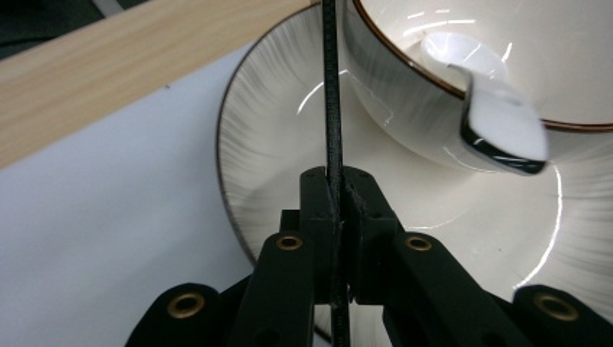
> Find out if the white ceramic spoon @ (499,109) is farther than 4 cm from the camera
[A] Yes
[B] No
A
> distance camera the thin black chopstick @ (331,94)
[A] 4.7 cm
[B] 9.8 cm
B
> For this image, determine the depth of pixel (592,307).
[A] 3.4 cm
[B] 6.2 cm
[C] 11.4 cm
C
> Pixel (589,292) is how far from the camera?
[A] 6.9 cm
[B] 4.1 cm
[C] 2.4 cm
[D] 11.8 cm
D
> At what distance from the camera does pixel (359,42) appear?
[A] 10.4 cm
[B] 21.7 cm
A
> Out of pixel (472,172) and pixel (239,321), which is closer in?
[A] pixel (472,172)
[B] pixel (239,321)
B
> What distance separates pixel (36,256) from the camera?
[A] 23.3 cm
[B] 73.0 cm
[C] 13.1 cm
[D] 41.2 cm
C
